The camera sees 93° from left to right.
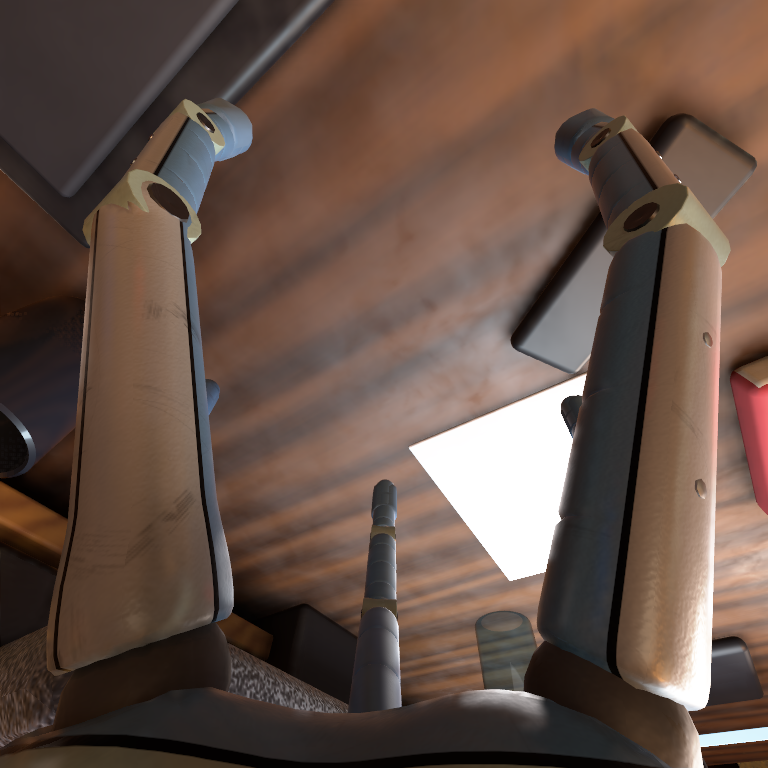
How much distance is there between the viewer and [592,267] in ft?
0.632

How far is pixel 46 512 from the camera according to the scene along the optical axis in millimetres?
295

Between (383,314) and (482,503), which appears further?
(482,503)

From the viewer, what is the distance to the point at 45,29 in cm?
14.7

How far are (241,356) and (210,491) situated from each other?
218 mm

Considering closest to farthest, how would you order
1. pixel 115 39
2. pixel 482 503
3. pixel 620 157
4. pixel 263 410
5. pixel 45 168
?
pixel 620 157
pixel 115 39
pixel 45 168
pixel 263 410
pixel 482 503

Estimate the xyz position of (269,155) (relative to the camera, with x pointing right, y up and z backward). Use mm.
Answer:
(-58, 115, -183)

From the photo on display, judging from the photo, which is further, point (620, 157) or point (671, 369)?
point (620, 157)

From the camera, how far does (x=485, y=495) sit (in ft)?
1.023

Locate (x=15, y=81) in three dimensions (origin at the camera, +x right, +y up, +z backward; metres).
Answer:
(-0.159, 0.131, -0.157)

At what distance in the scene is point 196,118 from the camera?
0.304ft

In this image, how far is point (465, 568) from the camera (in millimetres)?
379

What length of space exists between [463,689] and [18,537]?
60.7 cm

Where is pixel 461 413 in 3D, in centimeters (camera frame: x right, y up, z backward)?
(5.7, -2.2, -26.8)

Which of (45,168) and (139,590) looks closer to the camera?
(139,590)

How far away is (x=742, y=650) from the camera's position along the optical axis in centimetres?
42.3

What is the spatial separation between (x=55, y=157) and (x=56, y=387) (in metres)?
0.111

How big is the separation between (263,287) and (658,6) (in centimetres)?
22.2

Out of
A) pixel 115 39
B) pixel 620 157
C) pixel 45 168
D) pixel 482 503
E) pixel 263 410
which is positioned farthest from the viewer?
pixel 482 503

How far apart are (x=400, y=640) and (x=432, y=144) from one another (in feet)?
1.784

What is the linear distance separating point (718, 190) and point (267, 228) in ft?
0.738

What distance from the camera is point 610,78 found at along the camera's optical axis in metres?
0.162

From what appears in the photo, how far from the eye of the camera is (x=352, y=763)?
0.091 feet
